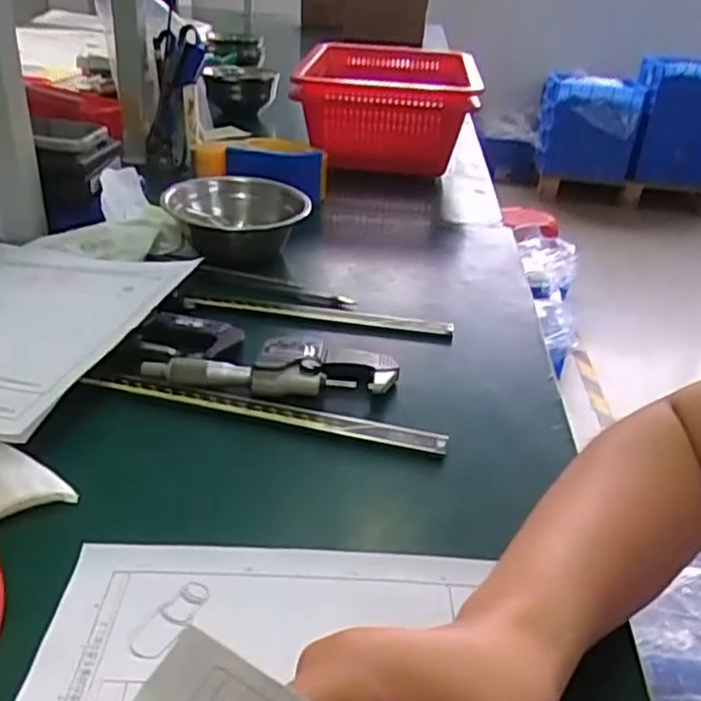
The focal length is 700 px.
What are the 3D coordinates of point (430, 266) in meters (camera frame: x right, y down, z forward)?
(0.074, -0.078, 0.648)

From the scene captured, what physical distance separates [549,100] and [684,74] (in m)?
0.45

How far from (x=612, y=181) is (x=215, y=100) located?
1.96 m

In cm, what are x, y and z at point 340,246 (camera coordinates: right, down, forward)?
(-1.0, -10.1, 68.5)

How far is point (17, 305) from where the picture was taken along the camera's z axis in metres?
0.48

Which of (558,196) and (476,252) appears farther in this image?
(558,196)

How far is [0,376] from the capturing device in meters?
0.41

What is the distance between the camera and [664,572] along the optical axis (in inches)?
12.20

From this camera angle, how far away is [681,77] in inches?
95.23

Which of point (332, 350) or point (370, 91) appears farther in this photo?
point (370, 91)

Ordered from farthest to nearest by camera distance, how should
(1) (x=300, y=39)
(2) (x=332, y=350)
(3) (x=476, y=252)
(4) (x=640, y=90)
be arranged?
(4) (x=640, y=90), (1) (x=300, y=39), (3) (x=476, y=252), (2) (x=332, y=350)

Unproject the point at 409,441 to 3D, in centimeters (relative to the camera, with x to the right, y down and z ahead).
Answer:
(3.5, 5.3, 40.9)

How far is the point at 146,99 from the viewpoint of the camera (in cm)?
83.1

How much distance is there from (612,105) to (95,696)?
2587 millimetres

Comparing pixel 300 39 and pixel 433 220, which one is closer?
pixel 433 220

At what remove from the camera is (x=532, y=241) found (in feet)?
6.76

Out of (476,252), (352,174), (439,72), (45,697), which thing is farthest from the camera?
(439,72)

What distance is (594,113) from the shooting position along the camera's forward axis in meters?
2.45

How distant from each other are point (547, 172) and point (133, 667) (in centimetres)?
256.5

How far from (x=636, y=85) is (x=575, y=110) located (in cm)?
23.8

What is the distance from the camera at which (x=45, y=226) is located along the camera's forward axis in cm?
60.0

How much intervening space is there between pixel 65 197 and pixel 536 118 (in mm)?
2405

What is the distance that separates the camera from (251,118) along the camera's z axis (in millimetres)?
1117
